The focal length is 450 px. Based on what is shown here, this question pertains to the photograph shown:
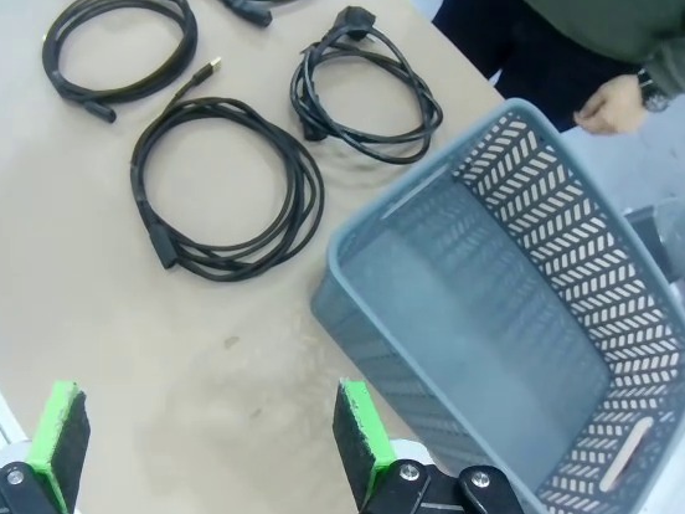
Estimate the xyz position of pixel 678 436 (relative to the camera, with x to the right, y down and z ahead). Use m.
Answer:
(0.286, 0.150, 0.287)

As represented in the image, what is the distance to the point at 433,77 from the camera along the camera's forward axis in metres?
0.46

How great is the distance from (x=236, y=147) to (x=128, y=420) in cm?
27.3

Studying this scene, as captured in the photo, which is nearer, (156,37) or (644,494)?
(644,494)

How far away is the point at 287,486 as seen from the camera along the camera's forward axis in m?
0.34

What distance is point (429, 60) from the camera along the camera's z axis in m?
0.47

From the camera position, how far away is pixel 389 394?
0.33m

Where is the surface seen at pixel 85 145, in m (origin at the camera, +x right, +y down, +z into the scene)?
(-0.258, -0.113, 0.395)

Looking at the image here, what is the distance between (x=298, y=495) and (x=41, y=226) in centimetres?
34.0

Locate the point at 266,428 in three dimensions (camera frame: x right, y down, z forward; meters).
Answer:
(-0.064, 0.143, 0.355)

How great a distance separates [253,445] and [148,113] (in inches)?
13.01

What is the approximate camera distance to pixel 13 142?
0.37m

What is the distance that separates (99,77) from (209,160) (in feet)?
0.55

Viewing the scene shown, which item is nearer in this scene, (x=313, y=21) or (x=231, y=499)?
(x=231, y=499)

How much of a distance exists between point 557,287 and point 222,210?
1.096 feet

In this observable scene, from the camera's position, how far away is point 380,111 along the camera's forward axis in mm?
439

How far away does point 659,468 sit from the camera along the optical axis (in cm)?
27.9

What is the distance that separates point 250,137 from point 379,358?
10.04 inches

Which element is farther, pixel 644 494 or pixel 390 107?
pixel 390 107

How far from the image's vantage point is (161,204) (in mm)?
396

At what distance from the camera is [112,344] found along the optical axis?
0.36 meters
